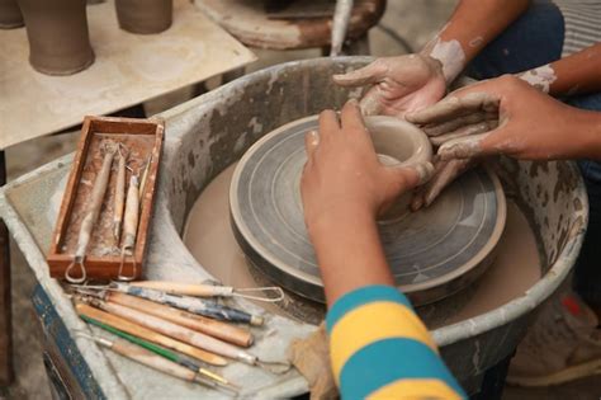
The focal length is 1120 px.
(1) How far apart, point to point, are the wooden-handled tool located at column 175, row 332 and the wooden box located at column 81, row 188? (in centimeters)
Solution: They're about 20.7 centimeters apart.
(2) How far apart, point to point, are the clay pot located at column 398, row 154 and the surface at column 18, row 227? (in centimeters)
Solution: They're about 40.2 centimeters apart.
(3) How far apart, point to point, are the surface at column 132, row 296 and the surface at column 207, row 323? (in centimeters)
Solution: They're about 7.7 centimeters apart.
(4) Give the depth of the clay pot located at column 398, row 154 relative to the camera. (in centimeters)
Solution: Maybe 119.1 centimeters.
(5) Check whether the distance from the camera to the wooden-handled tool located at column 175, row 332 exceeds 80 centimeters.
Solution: yes
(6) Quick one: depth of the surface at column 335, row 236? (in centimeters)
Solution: Approximately 101.3 centimeters.
